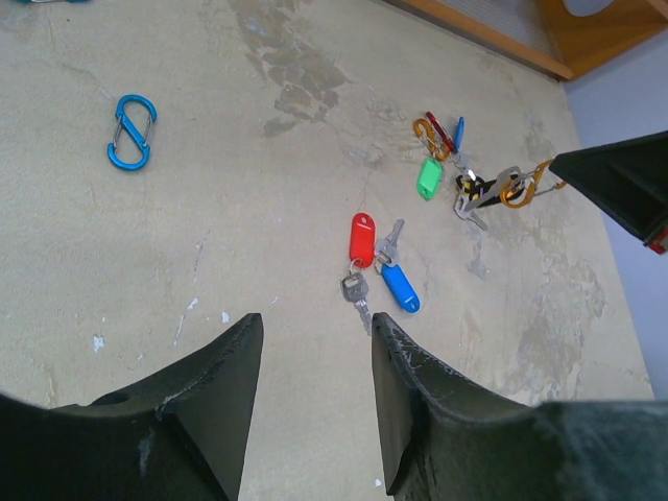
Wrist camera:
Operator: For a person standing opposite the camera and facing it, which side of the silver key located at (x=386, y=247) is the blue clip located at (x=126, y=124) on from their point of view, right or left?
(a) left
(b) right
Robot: (b)
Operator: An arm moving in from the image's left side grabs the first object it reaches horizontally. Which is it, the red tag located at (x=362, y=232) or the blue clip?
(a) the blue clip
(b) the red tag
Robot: (a)
